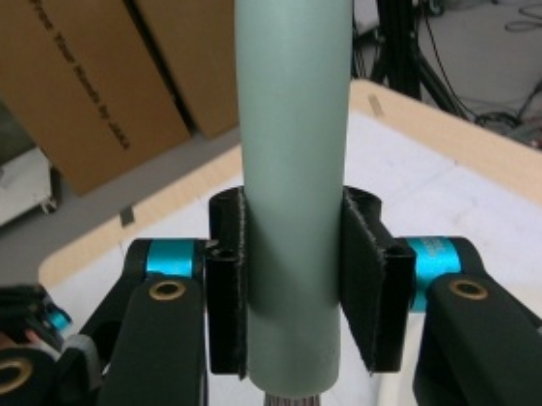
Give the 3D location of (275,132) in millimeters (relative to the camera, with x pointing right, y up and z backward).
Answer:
(1, 12, -74)

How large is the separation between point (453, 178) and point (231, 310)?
17.38 inches

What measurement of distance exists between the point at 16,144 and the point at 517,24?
107.51 inches

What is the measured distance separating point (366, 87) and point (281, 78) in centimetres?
65.7

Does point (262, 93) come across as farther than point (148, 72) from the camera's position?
No

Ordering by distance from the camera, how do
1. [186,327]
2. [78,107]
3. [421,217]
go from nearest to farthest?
[186,327]
[421,217]
[78,107]

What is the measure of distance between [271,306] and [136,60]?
192.3 centimetres

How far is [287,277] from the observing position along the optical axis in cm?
8.3

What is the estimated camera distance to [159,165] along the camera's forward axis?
6.706 ft

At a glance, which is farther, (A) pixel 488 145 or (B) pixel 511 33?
(B) pixel 511 33

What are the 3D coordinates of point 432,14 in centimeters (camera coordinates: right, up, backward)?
(89.0, 104.4, -237.3)

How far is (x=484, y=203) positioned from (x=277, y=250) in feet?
1.316

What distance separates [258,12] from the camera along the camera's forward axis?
7.4cm

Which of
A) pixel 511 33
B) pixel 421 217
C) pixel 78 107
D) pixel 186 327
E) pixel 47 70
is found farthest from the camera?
pixel 511 33

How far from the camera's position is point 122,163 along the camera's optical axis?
2.034 meters

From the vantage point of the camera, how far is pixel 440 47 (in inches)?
82.19

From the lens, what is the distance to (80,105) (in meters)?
1.801

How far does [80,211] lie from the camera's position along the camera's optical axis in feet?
6.452

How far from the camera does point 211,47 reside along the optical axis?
1.831 meters

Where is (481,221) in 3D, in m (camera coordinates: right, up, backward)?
(0.199, -0.018, -0.409)

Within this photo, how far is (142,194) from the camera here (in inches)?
74.98

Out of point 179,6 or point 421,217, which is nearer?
point 421,217

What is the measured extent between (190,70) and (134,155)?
0.510 m
